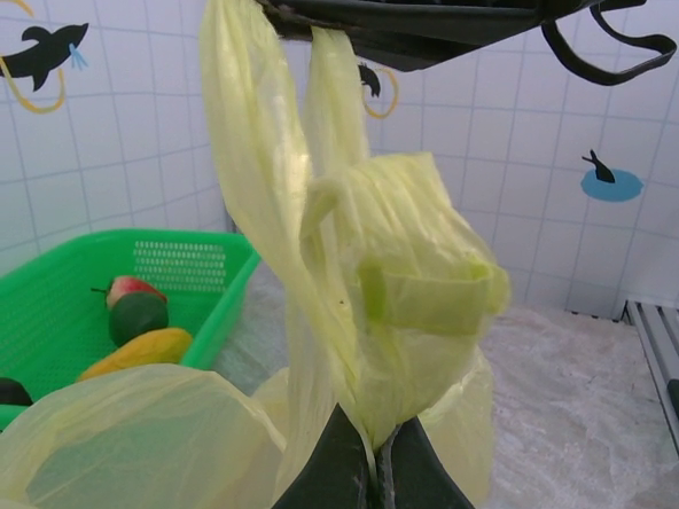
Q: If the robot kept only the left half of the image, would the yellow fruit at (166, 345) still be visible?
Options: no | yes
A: yes
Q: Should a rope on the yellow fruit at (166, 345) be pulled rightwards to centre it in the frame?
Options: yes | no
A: yes
